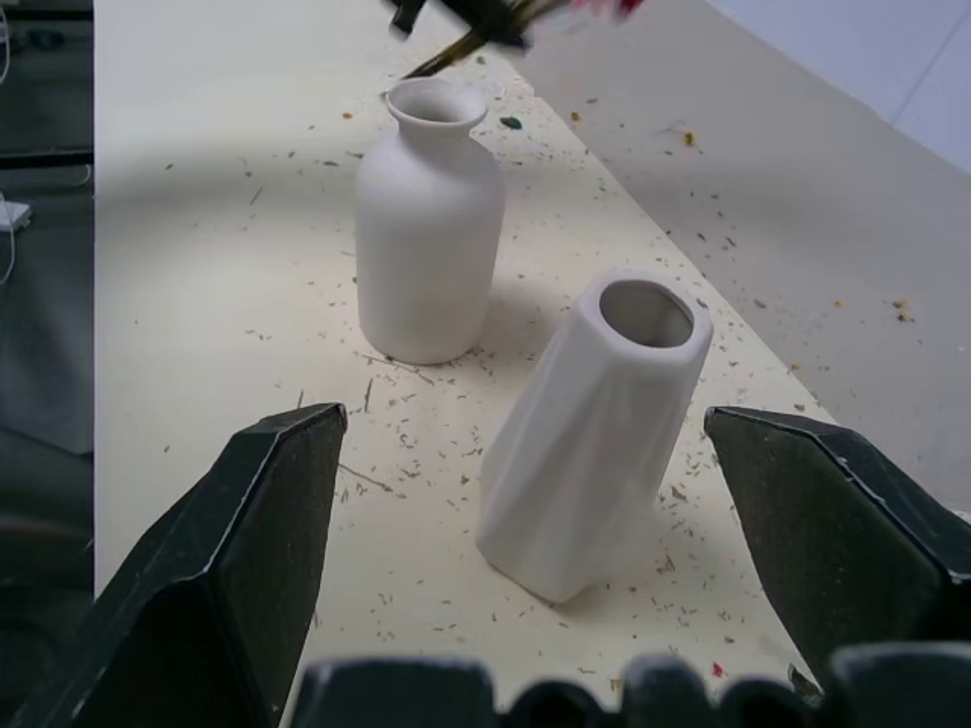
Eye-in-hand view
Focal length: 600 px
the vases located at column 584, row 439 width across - 56 millimeters
